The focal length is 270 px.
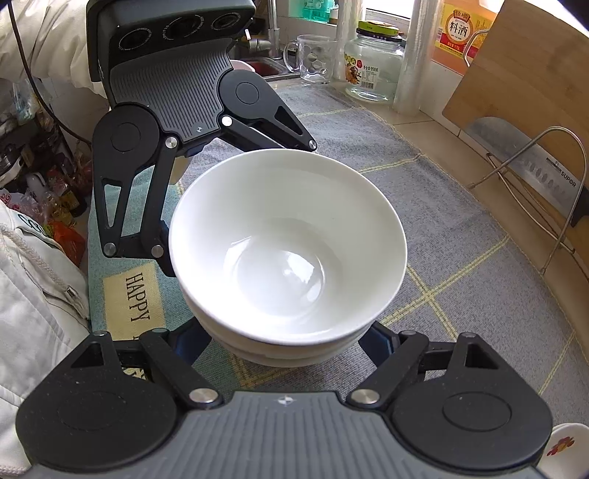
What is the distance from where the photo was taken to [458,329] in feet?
0.602

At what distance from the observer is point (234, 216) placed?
0.459 feet

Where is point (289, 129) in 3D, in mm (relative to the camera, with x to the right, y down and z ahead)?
(3, -87, 180)

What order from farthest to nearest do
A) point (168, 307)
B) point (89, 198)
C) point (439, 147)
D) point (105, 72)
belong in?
1. point (89, 198)
2. point (439, 147)
3. point (168, 307)
4. point (105, 72)

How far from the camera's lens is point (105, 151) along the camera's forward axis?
11.8 cm

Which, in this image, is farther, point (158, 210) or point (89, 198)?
point (89, 198)

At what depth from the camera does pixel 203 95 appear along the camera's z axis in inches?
5.68

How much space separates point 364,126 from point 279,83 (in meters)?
0.226

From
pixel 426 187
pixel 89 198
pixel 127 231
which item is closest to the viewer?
pixel 127 231

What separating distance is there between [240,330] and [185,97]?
5.41 inches

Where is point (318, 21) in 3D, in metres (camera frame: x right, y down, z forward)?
(0.096, -0.659, 0.569)

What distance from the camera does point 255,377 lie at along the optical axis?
0.167 metres

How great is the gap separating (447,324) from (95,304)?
294 millimetres

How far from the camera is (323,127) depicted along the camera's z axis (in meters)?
0.350

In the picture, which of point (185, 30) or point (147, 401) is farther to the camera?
point (185, 30)

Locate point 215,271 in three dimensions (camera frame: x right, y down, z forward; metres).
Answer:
(-0.033, 0.009, 0.130)

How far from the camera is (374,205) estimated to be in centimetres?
12.8

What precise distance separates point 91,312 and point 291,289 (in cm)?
17.7

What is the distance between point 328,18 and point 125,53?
732 mm

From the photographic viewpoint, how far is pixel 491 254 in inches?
8.92

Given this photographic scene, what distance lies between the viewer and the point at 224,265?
13.6 centimetres

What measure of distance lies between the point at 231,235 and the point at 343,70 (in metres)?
0.461
